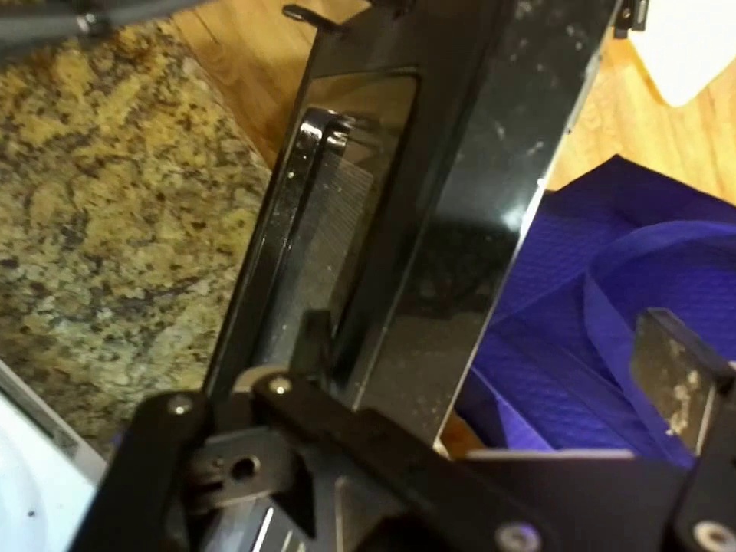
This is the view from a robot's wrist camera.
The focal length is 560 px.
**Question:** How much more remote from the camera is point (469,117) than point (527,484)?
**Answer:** 4.0 centimeters

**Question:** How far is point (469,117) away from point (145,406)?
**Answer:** 9.3 centimeters

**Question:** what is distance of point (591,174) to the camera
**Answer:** 68.4 centimeters

